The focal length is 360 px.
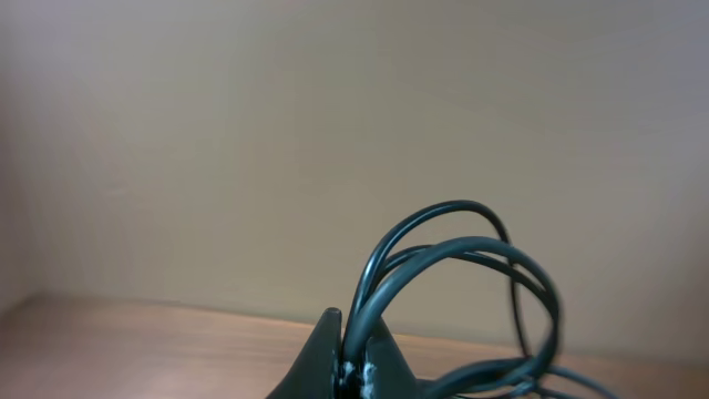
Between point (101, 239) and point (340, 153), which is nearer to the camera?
point (340, 153)

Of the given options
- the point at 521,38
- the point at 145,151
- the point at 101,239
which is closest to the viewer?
the point at 521,38

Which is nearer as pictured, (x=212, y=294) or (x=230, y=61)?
(x=230, y=61)

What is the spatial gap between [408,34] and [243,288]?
1.778 ft

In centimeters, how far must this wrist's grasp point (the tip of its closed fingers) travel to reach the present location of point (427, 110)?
51.5

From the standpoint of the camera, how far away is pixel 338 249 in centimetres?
66.7

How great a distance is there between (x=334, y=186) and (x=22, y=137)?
1.715 ft

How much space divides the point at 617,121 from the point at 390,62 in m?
0.373

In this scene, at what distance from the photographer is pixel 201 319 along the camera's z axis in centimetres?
69.5

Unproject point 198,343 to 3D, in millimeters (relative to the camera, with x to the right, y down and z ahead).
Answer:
(-281, 256, 641)

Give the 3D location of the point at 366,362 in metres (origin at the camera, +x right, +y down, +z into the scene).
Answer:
(0.002, 0.030, 0.067)

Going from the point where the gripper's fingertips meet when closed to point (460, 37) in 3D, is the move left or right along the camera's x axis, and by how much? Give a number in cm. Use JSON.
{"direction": "right", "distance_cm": 15.5}

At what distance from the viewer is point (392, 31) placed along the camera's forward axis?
52.3cm

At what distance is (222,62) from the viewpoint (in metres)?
0.543

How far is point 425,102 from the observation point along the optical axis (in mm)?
561

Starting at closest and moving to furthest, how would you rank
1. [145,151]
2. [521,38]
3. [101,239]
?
[521,38]
[145,151]
[101,239]

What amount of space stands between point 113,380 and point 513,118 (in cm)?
75.2

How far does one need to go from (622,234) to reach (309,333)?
0.606 meters

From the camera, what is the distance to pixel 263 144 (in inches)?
23.32

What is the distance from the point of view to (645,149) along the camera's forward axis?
579mm

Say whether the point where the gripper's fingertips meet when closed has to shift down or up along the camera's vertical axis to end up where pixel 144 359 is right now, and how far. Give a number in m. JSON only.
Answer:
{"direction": "down", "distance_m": 0.233}

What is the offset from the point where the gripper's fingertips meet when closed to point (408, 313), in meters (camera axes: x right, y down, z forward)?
(0.108, 0.194, 0.628)

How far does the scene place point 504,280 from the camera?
2.274 feet

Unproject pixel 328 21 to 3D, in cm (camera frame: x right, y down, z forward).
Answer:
(-3.9, -26.0, 52.0)

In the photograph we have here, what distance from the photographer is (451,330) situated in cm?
73.9

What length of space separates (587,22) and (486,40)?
142 mm

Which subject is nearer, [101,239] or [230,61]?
[230,61]
